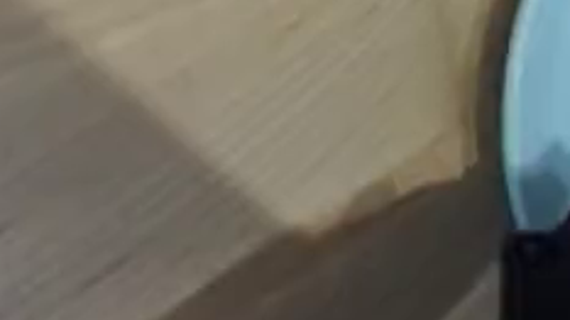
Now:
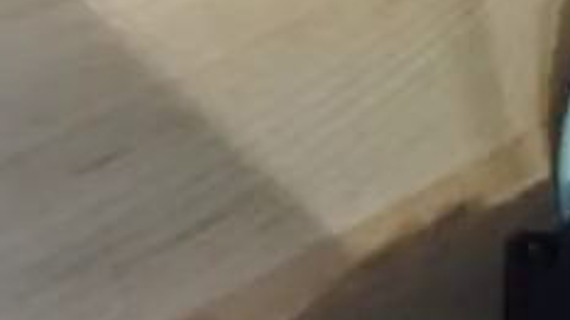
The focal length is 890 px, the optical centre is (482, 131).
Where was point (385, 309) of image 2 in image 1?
[311, 315]
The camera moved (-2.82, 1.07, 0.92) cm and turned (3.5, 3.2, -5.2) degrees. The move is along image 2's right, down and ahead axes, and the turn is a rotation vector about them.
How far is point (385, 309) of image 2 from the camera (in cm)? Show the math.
Match in image 1: (311, 315)
Lens distortion: small
Without the rotation = (311, 315) rotated by (-3.5, -3.2, 5.2) degrees = (237, 356)
Parallax in x = 237 − 385 = -148 px
Pixels from centre = 237 − 482 = -245 px
Depth = (focal length × move right − pixels from centre × move ahead) ÷ parallax = (890 × (-2.82) − (-245) × 0.92) ÷ (-148) = (-2509.8 − (-225.4)) ÷ (-148) = -2284.4 ÷ (-148) = 15.4 cm
